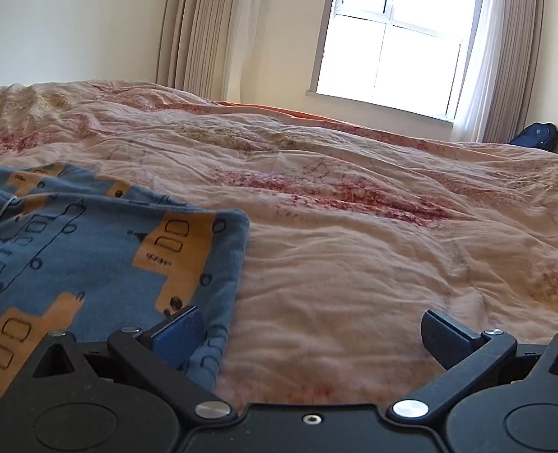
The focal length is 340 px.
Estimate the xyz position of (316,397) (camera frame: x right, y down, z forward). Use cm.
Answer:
(1.4, 6.9, 12.4)

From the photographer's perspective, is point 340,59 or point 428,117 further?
point 340,59

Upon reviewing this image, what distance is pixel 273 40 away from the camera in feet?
8.35

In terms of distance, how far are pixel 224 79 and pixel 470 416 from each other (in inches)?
112.26

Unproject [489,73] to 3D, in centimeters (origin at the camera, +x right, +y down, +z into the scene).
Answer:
(169.7, -128.1, 217.7)

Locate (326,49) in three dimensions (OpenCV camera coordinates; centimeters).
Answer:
(36.9, -150.2, 256.5)

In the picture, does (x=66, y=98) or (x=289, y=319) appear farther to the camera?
(x=66, y=98)

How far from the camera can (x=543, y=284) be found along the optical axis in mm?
214

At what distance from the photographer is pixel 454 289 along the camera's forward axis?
0.20m

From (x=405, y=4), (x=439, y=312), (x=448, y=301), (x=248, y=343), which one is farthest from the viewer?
(x=405, y=4)

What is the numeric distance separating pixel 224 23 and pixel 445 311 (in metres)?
2.86

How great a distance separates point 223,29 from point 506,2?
2.42 m

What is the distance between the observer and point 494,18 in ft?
6.50

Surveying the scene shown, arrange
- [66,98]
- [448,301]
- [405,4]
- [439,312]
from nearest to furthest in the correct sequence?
[439,312], [448,301], [66,98], [405,4]

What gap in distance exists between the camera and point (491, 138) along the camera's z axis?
2368 millimetres

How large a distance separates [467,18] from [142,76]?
3.17 m

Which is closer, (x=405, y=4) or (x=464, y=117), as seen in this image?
(x=464, y=117)

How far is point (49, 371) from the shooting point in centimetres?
6.9

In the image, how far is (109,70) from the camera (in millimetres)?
2019

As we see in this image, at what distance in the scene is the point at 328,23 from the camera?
2.41 metres

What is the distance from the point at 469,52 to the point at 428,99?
2.281 feet

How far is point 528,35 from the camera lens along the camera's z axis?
1.94 m

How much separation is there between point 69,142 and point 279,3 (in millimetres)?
2684
